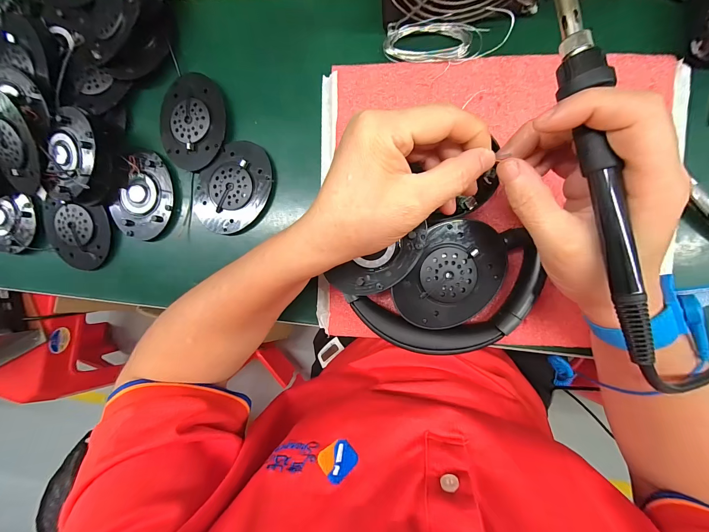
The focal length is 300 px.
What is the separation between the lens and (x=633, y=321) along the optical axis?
0.464 ft

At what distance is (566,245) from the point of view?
0.15 metres

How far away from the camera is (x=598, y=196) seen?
14.5cm

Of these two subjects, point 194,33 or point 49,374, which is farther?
point 49,374

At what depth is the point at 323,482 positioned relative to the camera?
19.0cm

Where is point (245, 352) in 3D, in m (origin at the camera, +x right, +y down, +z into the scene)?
(-0.089, 0.070, 0.242)

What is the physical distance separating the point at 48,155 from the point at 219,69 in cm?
17.1

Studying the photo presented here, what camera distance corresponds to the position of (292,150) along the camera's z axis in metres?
0.28

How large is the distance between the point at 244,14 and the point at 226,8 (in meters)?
0.02

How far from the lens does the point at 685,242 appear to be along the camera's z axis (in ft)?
0.77

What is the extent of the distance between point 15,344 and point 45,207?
55.4 cm

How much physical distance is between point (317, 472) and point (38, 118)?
37.2 cm

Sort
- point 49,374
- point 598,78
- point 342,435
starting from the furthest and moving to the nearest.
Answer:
point 49,374 > point 342,435 > point 598,78

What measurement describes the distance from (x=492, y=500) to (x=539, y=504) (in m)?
0.03

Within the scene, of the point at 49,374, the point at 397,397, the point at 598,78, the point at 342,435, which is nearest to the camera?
the point at 598,78

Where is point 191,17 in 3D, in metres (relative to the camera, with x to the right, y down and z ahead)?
(-0.151, -0.230, 0.277)

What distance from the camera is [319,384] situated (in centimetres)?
32.3

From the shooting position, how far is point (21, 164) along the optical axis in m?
0.27

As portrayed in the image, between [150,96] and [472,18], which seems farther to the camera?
[150,96]

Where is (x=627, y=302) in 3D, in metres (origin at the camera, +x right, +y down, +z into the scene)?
(0.129, 0.017, 0.141)

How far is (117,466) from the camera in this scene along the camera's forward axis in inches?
6.98

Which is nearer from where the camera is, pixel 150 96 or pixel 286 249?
pixel 286 249

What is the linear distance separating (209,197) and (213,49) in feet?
0.45
